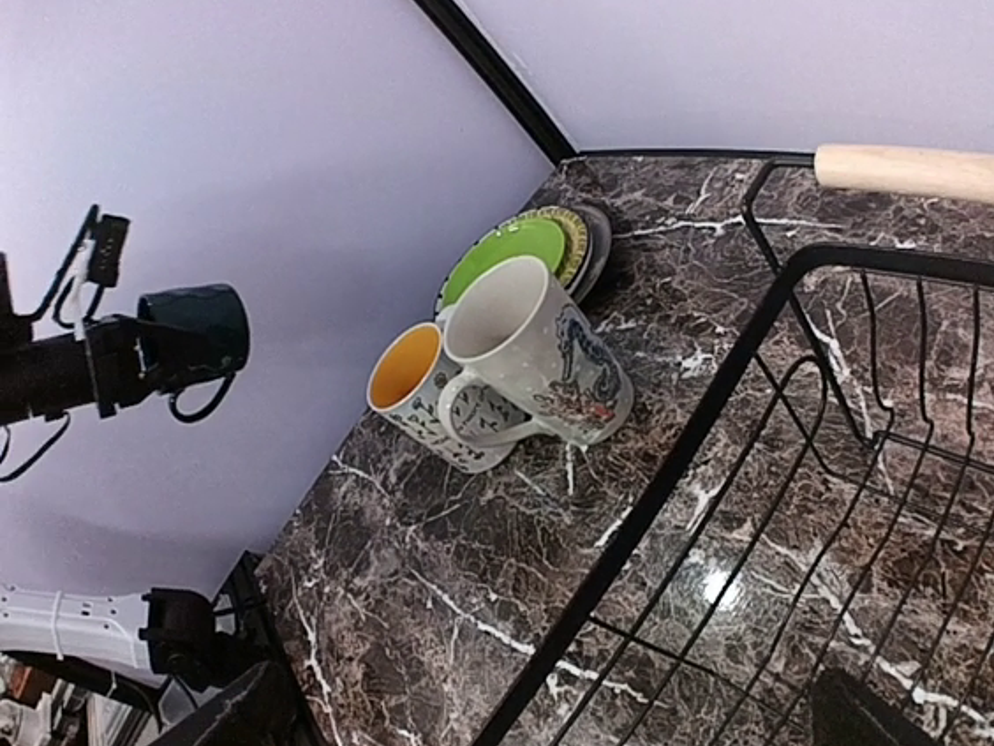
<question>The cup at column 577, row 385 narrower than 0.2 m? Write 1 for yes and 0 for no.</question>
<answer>1</answer>
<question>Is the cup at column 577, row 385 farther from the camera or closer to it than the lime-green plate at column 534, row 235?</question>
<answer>closer</answer>
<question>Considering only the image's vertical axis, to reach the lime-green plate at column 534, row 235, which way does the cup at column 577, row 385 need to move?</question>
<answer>up</answer>
